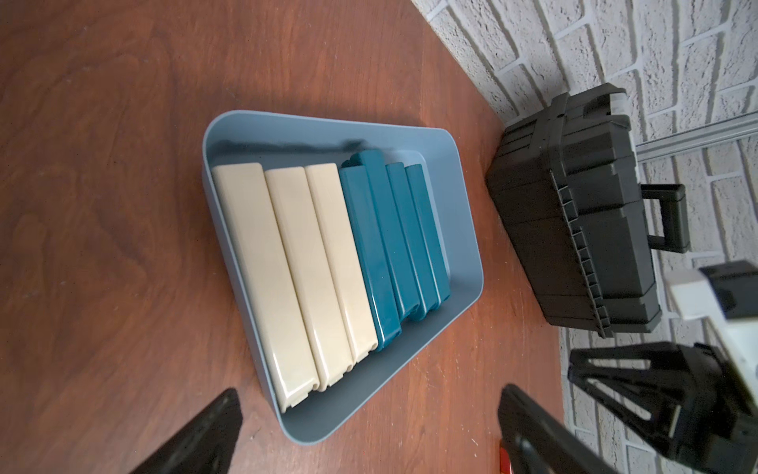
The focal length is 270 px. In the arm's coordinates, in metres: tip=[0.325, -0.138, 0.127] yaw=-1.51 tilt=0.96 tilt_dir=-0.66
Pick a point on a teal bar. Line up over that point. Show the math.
Teal bar: pixel (414, 172)
Going straight down, the gripper lands at: (278, 355)
Offset right in the picture ≈ 0.124 m
Offset up in the picture ≈ 0.143 m
Picture right, in the arm's axes = (cos(yaw), sin(yaw)) = (cos(-1.51), sin(-1.51)) = (0.061, -0.998)
Picture up, in the arm's axes = (-sin(yaw), cos(yaw)) = (0.998, 0.061)
Move = offset right × picture right + offset up × picture up = 0.124 × (0.061, -0.998) + 0.143 × (0.998, 0.061) = (0.150, -0.115) m
New position = tip + move = (0.325, -0.138) + (0.150, -0.115) = (0.475, -0.253) m
Length of the move = √(0.150² + (-0.115)²) = 0.189 m
Lined up to begin with (within 0.02 m)? 0.189 ≥ 0.02, so no
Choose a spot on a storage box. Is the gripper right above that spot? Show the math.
Storage box: pixel (277, 140)
Going straight down, the gripper lands at: (278, 355)
Offset right in the picture ≈ -0.002 m
Offset up in the picture ≈ 0.136 m
Picture right, in the arm's axes = (cos(yaw), sin(yaw)) = (cos(-1.51), sin(-1.51)) = (0.061, -0.998)
Picture up, in the arm's axes = (-sin(yaw), cos(yaw)) = (0.998, 0.061)
Move = offset right × picture right + offset up × picture up = -0.002 × (0.061, -0.998) + 0.136 × (0.998, 0.061) = (0.136, 0.010) m
New position = tip + move = (0.325, -0.138) + (0.136, 0.010) = (0.461, -0.128) m
Length of the move = √(0.136² + 0.010²) = 0.136 m
Lined up (within 0.02 m)? 0.136 ≥ 0.02, so no
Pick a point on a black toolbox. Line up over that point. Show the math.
Black toolbox: pixel (567, 193)
Going straight down, the gripper lands at: (278, 355)
Offset right in the picture ≈ 0.387 m
Offset up in the picture ≈ 0.169 m
Picture right, in the arm's axes = (cos(yaw), sin(yaw)) = (cos(-1.51), sin(-1.51)) = (0.061, -0.998)
Picture up, in the arm's axes = (-sin(yaw), cos(yaw)) = (0.998, 0.061)
Move = offset right × picture right + offset up × picture up = 0.387 × (0.061, -0.998) + 0.169 × (0.998, 0.061) = (0.192, -0.376) m
New position = tip + move = (0.325, -0.138) + (0.192, -0.376) = (0.517, -0.514) m
Length of the move = √(0.192² + (-0.376)²) = 0.422 m
Lined up to begin with (within 0.02 m)? 0.422 ≥ 0.02, so no
